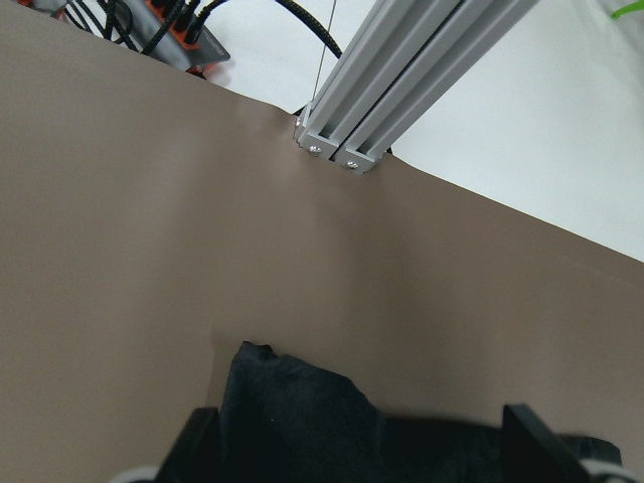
Which has the larger depth value, pixel x=361, y=167 or pixel x=127, y=125?
Answer: Pixel x=361, y=167 is more distant.
Which is closer to the camera if you compare pixel x=273, y=138 and pixel x=70, y=389?
Answer: Pixel x=70, y=389, by the look of it.
How far does pixel x=345, y=396 lie from the point of view of this shot?
Answer: About 29.6 cm.
